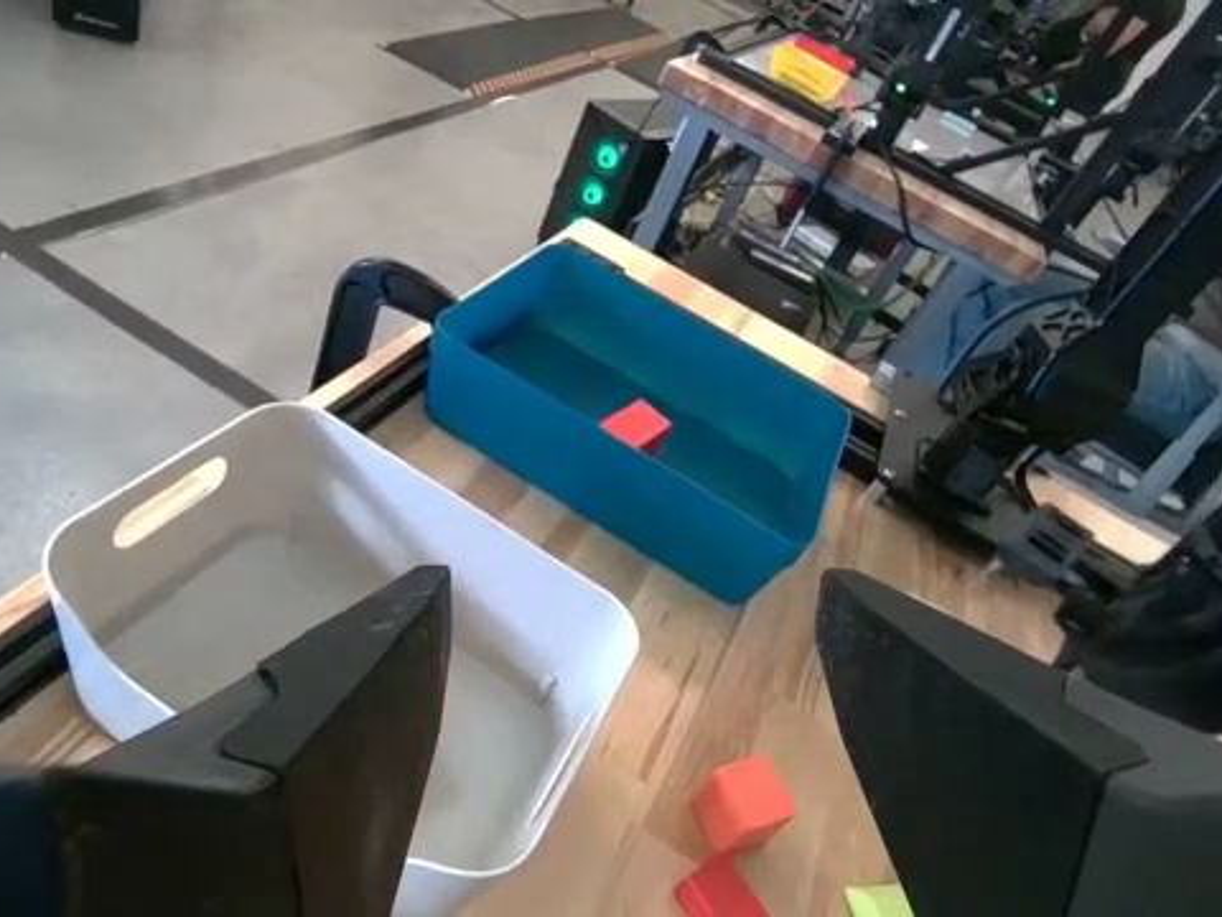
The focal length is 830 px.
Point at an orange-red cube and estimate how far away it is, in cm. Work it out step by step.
Position in the image: (742, 801)
Endpoints: (701, 826), (783, 785)
Apparent size = sqrt((783 - 701)**2 + (826 - 785)**2) = 92 px
Real size ~ 4.1 cm
Distance from the camera = focal length * real size / apparent size = 830 * 4.1 / 92 = 37.0 cm
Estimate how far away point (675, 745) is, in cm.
40.4
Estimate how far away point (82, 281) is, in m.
1.792
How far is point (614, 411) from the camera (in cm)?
60.1
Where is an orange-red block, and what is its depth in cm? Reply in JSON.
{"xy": [719, 880], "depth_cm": 35.2}
